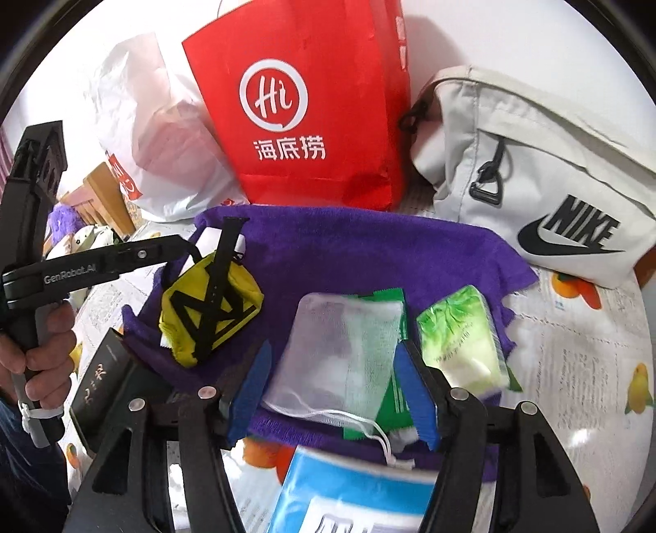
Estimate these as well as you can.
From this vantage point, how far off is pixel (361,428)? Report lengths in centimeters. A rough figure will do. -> 14 centimeters.
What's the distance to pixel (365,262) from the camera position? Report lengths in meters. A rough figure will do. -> 0.25 meters.
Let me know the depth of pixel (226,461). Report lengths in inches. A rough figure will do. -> 6 inches.
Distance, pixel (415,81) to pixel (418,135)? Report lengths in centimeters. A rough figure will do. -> 9 centimeters.
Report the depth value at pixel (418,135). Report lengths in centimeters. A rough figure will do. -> 23 centimeters.
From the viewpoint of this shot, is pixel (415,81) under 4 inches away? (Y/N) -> N.
